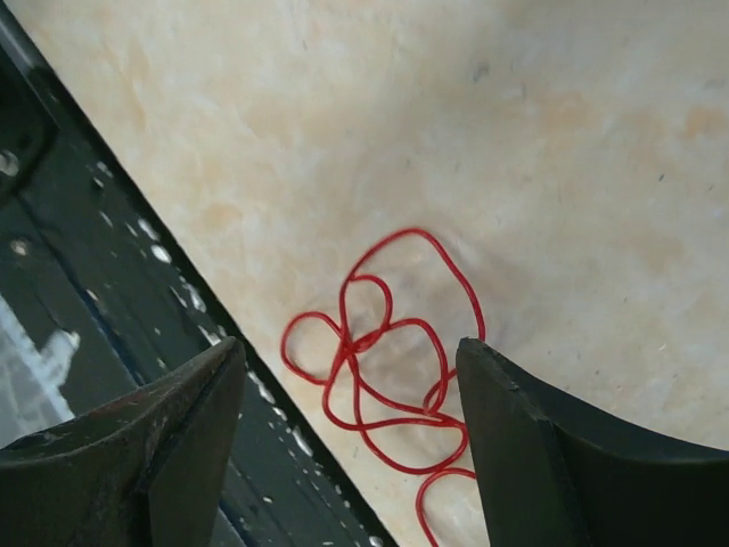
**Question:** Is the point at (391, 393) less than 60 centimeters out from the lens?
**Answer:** Yes.

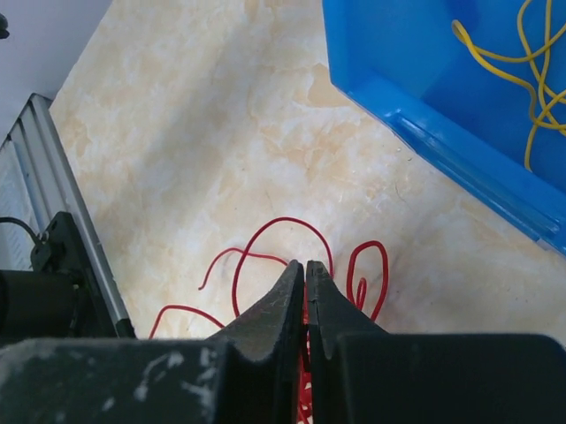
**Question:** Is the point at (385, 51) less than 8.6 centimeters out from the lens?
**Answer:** No.

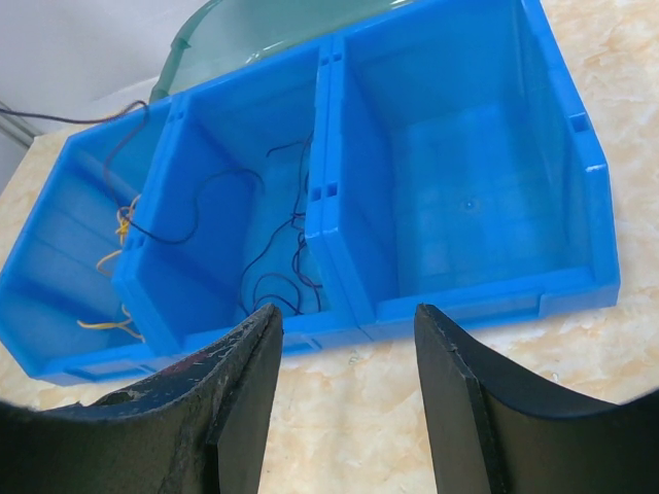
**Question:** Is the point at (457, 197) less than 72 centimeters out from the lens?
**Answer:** Yes.

